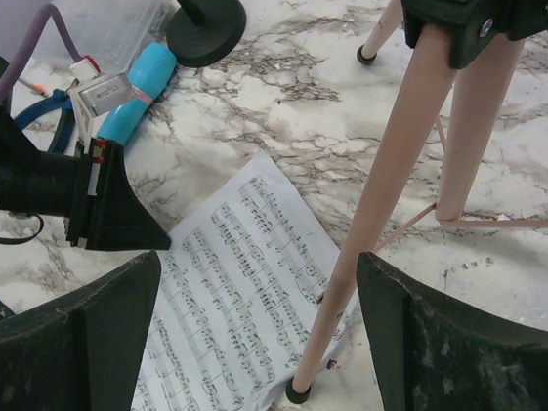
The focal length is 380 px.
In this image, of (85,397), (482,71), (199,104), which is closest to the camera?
(85,397)

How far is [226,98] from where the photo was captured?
452 millimetres

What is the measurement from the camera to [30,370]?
71mm

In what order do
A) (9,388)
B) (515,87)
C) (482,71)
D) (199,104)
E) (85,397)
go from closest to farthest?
(9,388) → (85,397) → (482,71) → (515,87) → (199,104)

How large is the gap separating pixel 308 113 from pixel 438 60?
0.313 m

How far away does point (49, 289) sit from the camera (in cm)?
45.2

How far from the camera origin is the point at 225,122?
0.440 meters

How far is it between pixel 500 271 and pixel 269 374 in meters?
0.210

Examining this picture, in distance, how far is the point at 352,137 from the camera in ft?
1.251

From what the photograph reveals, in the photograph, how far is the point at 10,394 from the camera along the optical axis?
0.065 meters

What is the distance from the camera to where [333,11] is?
43.9cm

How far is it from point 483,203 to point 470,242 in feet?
0.117

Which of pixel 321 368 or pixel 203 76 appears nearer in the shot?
pixel 321 368

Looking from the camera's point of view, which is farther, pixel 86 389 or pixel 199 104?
pixel 199 104

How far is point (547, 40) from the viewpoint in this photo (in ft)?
1.138

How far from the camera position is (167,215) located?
427 millimetres

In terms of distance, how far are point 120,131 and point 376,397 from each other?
39.3 cm

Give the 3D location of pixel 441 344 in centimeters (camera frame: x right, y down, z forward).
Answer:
(3.3, 2.7, 7.4)

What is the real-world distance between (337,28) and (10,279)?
1.654ft

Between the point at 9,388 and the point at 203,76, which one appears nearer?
the point at 9,388

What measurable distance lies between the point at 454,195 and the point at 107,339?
21.6 cm

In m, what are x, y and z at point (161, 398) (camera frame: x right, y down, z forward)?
(-0.107, 0.185, 0.359)

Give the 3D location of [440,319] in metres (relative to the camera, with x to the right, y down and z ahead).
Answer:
(0.035, 0.024, 0.080)
